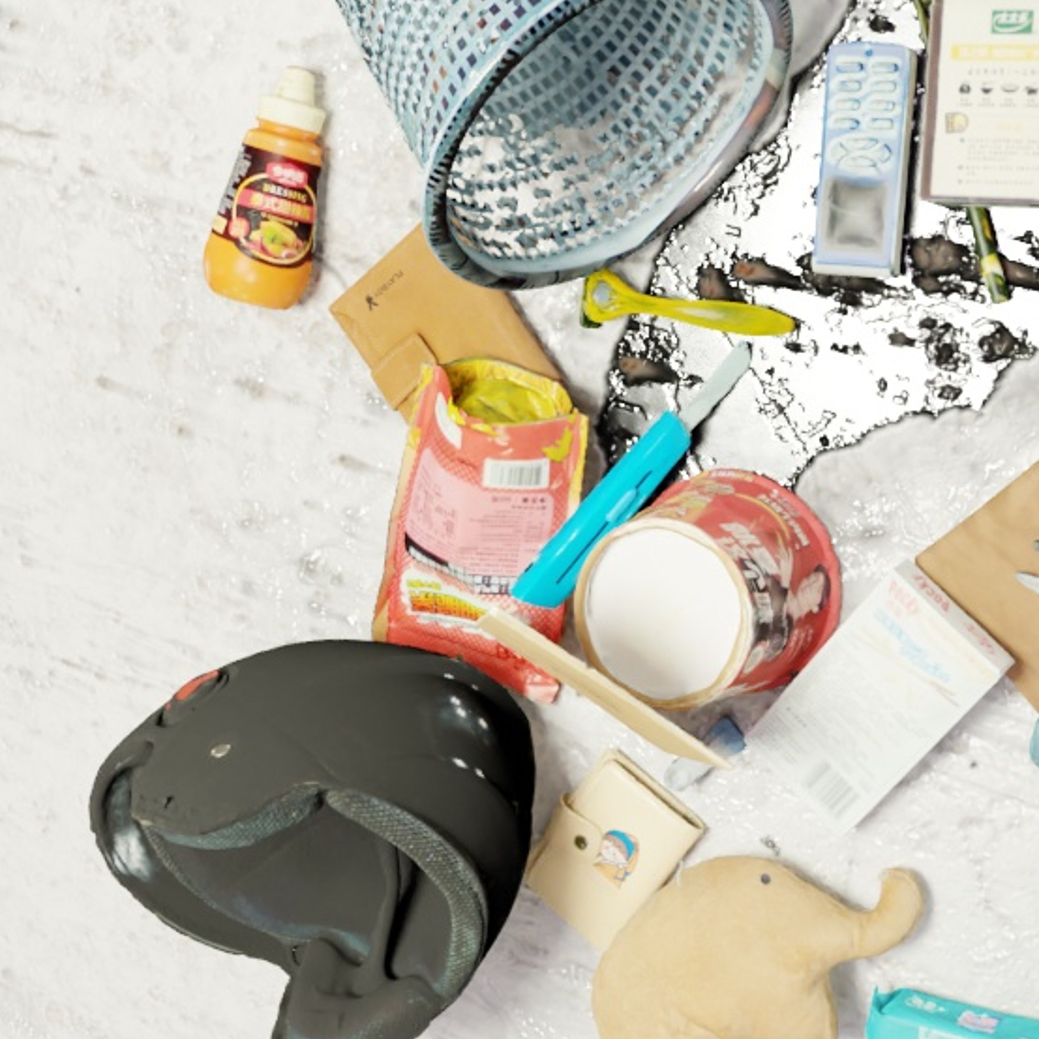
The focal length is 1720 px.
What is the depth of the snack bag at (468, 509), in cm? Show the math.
Opposite edges: (516, 364), (465, 663)
Actual size parallel to the image plane ≈ 18.6 cm
Apparent size = √((516 - 465)² + (663 - 364)²) = 303 px
Depth = focal length × actual size / apparent size = 1720 × 18.6 / 303 = 105.6 cm
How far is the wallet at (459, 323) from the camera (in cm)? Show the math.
Opposite edges: (331, 306), (560, 378)
Actual size parallel to the image plane ≈ 14.9 cm
Apparent size = √((560 - 331)² + (378 - 306)²) = 240 px
Depth = focal length × actual size / apparent size = 1720 × 14.9 / 240 = 106.8 cm
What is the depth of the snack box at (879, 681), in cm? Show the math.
Opposite edges: (962, 609), (793, 788)
Actual size parallel to the image plane ≈ 14.2 cm
Apparent size = √((962 - 793)² + (788 - 609)²) = 246 px
Depth = focal length × actual size / apparent size = 1720 × 14.2 / 246 = 99.3 cm
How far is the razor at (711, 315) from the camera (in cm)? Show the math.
Opposite edges: (581, 307), (795, 320)
Actual size parallel to the image plane ≈ 12.5 cm
Apparent size = √((795 - 581)² + (320 - 307)²) = 214 px
Depth = focal length × actual size / apparent size = 1720 × 12.5 / 214 = 100.5 cm
